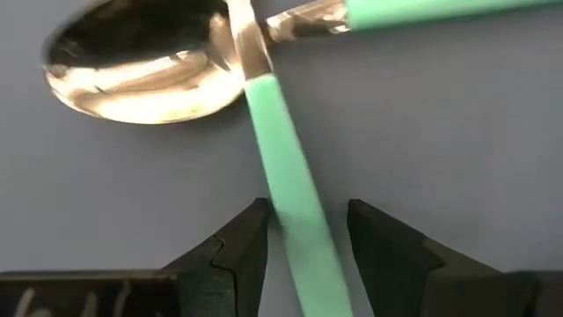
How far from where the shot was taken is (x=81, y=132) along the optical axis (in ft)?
0.314

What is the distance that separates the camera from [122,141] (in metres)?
0.097

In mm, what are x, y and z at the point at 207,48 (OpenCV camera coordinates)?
(-24, -35, 88)

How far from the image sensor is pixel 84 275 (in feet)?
0.114

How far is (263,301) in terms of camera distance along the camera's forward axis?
0.120 metres

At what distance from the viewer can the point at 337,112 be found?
97 mm

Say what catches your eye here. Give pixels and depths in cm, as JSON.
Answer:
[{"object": "spoon bowl", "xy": [141, 71], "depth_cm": 8.6}, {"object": "teal handle", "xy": [286, 202], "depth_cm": 9.5}]

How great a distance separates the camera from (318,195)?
0.105m

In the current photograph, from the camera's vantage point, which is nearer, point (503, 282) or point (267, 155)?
point (503, 282)

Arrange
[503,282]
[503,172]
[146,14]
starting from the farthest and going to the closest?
[503,172]
[146,14]
[503,282]

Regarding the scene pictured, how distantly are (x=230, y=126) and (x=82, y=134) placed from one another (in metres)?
0.050

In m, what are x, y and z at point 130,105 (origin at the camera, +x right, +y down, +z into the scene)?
(-0.047, -0.017, 0.087)

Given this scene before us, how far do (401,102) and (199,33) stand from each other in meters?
0.069

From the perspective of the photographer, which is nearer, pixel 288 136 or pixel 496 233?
pixel 288 136

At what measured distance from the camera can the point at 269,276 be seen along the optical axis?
4.59 inches

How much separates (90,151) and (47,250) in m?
0.047

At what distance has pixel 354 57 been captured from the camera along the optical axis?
0.301ft

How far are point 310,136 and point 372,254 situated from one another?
0.139 feet
